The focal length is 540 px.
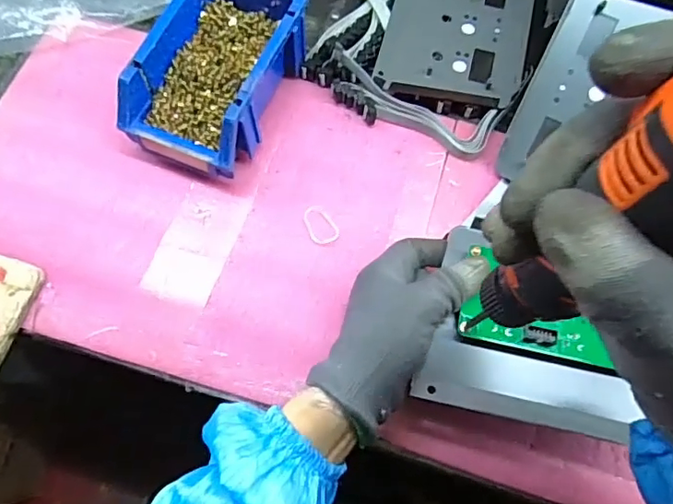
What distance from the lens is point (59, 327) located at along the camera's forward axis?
42.1 centimetres

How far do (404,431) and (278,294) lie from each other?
0.138 metres

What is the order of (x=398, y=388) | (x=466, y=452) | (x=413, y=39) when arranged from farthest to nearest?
1. (x=413, y=39)
2. (x=466, y=452)
3. (x=398, y=388)

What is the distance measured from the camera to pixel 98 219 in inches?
17.44

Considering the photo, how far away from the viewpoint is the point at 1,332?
0.409m

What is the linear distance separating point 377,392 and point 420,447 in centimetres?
9.8

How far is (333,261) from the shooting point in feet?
1.435

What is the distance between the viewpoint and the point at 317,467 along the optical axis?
0.323 metres

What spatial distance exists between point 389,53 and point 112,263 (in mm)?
299

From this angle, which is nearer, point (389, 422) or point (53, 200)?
point (389, 422)

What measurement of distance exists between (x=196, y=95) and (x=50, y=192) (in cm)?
14.2

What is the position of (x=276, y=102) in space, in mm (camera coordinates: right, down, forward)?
(-54, -135, 486)

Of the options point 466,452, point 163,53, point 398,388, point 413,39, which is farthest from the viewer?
point 413,39

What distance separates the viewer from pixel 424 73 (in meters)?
0.485

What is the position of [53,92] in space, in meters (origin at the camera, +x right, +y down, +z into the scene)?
(-0.250, -0.141, 0.482)

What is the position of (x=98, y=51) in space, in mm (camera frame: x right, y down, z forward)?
(-218, -185, 498)

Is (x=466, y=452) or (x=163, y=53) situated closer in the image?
(x=466, y=452)

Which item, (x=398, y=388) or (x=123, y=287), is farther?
(x=123, y=287)

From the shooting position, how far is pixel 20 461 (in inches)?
28.96

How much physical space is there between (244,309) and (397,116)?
0.211 m

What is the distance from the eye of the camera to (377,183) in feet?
1.509

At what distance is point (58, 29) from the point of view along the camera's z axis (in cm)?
50.0

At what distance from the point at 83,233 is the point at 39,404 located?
0.504 meters
